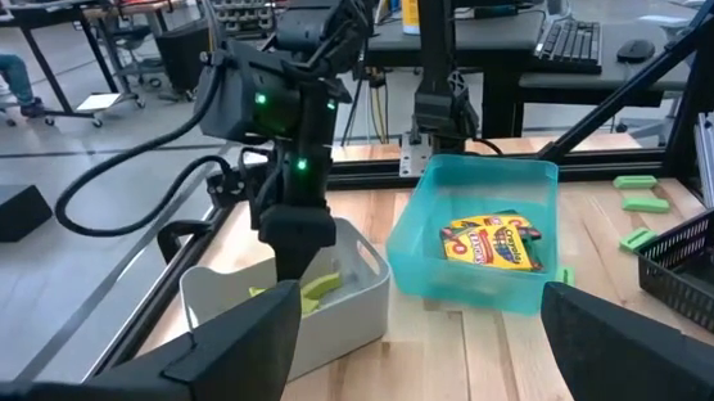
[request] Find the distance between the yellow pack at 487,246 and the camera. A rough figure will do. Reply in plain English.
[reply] Maybe 51 centimetres.
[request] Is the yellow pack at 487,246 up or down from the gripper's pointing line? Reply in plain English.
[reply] You'd move down.
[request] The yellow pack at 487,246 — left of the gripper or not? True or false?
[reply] False.
